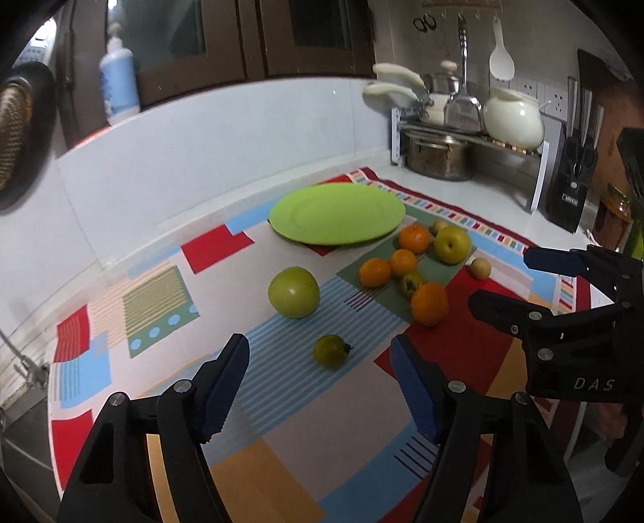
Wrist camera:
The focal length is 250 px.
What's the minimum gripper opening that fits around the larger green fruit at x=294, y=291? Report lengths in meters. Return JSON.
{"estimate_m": 0.048}

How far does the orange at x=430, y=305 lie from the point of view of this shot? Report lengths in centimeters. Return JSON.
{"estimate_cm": 20.5}

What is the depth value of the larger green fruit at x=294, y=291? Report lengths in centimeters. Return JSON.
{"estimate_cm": 22.4}

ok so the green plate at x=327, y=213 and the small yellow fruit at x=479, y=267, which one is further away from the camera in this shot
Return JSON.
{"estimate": "green plate"}

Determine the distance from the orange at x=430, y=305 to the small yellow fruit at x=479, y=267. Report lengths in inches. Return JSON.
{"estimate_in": 4.3}

